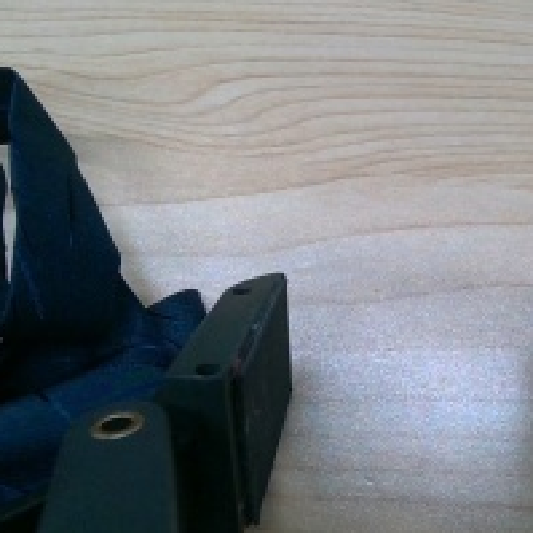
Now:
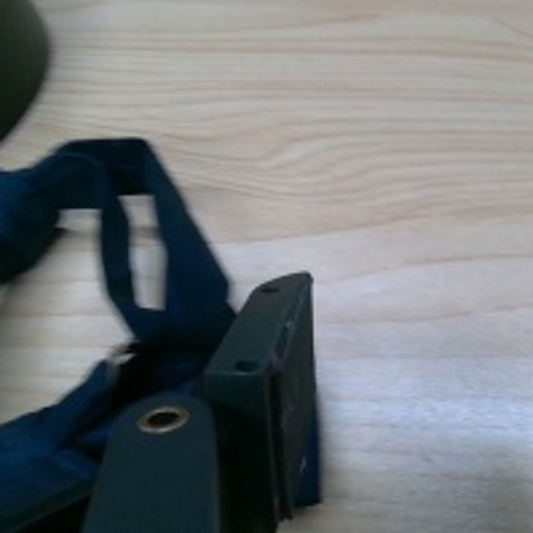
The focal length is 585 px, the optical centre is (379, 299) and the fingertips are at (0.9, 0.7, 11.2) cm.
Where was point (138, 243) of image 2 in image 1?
[11, 206]
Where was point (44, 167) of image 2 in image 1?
out of view
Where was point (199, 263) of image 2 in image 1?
[91, 233]
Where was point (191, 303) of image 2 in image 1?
[77, 284]
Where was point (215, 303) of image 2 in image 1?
[106, 282]
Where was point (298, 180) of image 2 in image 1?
[222, 130]
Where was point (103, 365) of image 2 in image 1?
out of view
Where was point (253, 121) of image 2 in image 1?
[170, 58]
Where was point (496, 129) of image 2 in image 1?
[461, 73]
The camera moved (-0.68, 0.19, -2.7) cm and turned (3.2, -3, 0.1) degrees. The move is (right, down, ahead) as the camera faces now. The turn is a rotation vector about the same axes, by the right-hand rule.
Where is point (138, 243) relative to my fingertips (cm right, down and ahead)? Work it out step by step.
Same point in image 1: (11, 206)
Lens distortion: small
Without the rotation = (11, 206) rotated by (-3.2, 3, -0.1) degrees = (55, 242)
Shift in x = 55 - 138 = -83 px
Pixels from centre = 55 - 379 = -324 px
Depth = (focal length * move right - pixels from centre * move ahead) / shift = (585 * (-0.68) - (-324) * (-2.7)) / (-83) = (-397.8 - 874.8) / (-83) = -1272.6 / (-83) = 15.3 cm
Right of the camera = (x - centre x) * depth / focal length = (138 - 379) * 15.3 / 585 = -6.3 cm
Down from the camera = (y - centre y) * depth / focal length = (243 - 299) * 15.3 / 585 = -1.5 cm
From the fingertips = (right, down, depth) - fingertips = (-6.3, -1.5, 15.3) - (0.9, 0.7, 11.2) = (-7.2, -2.2, 4.1) cm
Between the fingers? no
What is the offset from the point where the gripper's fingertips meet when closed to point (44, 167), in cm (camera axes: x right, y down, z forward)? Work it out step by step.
Same point in image 1: out of view, so can't triangulate
Estimated depth ~ 14.6 cm
Right of the camera = (x - centre x) * depth / focal length = (44 - 379) * 14.6 / 585 = -8.4 cm
Down from the camera = (y - centre y) * depth / focal length = (167 - 299) * 14.6 / 585 = -3.3 cm
From the fingertips = (right, down, depth) - fingertips = (-8.4, -3.3, 14.6) - (0.9, 0.7, 11.2) = (-9.3, -4.0, 3.4) cm
Between the fingers? no
